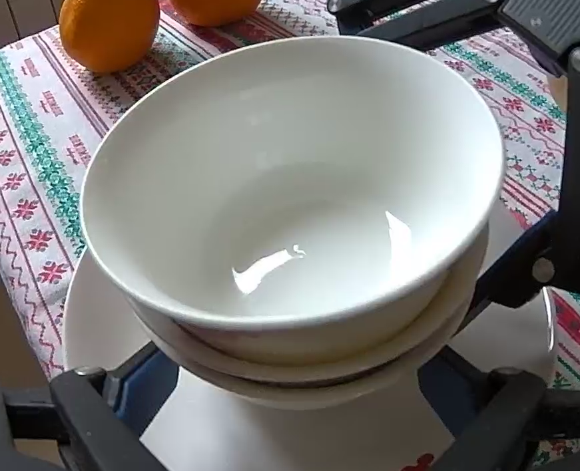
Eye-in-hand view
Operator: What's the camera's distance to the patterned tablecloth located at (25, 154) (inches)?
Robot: 11.5
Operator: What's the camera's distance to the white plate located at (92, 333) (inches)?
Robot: 6.8
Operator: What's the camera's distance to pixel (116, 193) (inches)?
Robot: 5.0
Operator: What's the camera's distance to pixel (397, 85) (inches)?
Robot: 5.7
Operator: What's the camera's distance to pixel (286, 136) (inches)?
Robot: 6.3
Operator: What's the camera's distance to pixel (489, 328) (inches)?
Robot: 7.8
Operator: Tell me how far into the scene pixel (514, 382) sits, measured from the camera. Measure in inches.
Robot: 3.7
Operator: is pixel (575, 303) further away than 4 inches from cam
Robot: Yes
